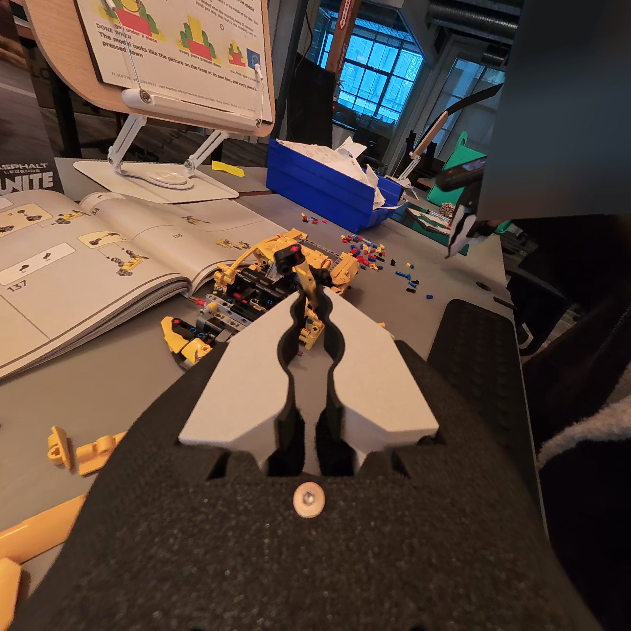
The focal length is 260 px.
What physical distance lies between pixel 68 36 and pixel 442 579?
0.46 m

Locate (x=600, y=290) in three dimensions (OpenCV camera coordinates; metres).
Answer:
(0.457, -0.040, 0.424)

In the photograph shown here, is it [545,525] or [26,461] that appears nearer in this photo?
[26,461]

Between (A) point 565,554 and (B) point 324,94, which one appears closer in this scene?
(A) point 565,554

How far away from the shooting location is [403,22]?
14.713 ft

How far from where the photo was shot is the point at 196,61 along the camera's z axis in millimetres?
361

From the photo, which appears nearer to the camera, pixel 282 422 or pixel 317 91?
pixel 282 422

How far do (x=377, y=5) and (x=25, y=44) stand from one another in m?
5.46

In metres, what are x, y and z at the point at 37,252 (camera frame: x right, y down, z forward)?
(-0.235, -0.053, 0.224)

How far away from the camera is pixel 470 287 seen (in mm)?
568

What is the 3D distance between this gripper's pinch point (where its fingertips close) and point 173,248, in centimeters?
21.4

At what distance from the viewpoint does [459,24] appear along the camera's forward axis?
442.5 centimetres

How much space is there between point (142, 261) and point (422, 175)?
3619 millimetres

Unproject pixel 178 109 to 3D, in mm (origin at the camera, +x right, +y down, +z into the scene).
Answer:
(-174, -263, 338)

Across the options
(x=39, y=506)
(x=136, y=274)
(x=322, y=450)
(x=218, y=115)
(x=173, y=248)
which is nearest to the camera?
(x=39, y=506)

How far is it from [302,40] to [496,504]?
21.681 ft

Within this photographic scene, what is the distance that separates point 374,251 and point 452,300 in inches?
7.17

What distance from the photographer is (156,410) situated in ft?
0.23

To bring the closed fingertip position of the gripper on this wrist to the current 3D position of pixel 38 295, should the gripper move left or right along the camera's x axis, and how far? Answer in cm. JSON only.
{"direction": "left", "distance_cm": 21.1}

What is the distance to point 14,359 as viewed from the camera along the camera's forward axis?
0.17m

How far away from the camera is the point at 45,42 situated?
24.8 centimetres

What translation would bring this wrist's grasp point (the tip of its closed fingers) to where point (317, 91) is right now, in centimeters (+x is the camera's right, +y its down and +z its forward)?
(1.3, -113.1, 119.9)

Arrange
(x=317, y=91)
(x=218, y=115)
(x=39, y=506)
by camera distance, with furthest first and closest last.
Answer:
(x=317, y=91)
(x=218, y=115)
(x=39, y=506)

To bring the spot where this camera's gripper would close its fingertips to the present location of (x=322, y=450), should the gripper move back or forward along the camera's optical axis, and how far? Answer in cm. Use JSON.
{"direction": "forward", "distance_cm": 4.1}

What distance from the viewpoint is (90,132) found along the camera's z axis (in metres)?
2.31

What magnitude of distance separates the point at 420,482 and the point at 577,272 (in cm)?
59.2

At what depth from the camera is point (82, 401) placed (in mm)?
170
